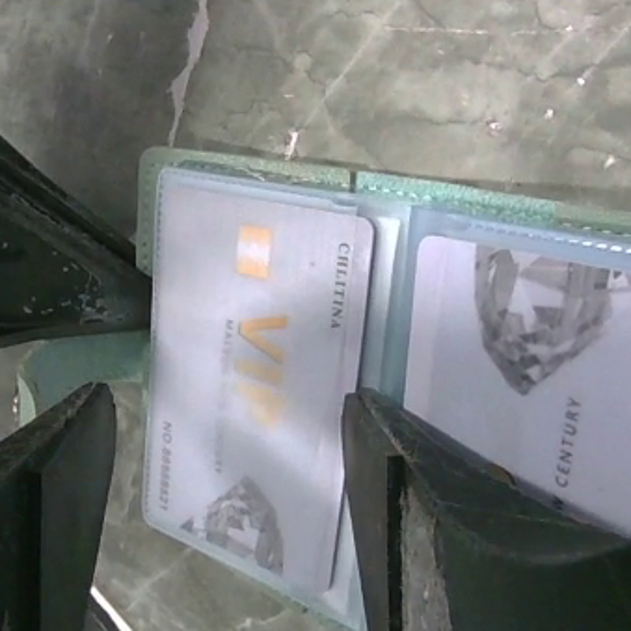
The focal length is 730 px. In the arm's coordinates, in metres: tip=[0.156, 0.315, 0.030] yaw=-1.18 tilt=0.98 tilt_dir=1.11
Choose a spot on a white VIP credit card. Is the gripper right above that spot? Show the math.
White VIP credit card: at (261, 280)
Where the gripper would land: (284, 382)
Gap right in the image: about -0.006 m
Gap up in the image: about 0.022 m
Image right, in the arm's axes = (cos(yaw), sin(yaw)) = (cos(-1.18), sin(-1.18)) = (0.381, -0.925)
Image up, in the arm's axes = (-sin(yaw), cos(yaw)) = (0.925, 0.381)
Move = gap right * image right + gap up * image up = -0.006 * (0.381, -0.925) + 0.022 * (0.925, 0.381) = (0.018, 0.014) m
New position = tip + move = (0.156, 0.315) + (0.018, 0.014) = (0.174, 0.329) m
Distance to move = sqrt(0.018^2 + 0.014^2) = 0.023 m
Lined up (within 0.02 m)? 0.023 >= 0.02, so no
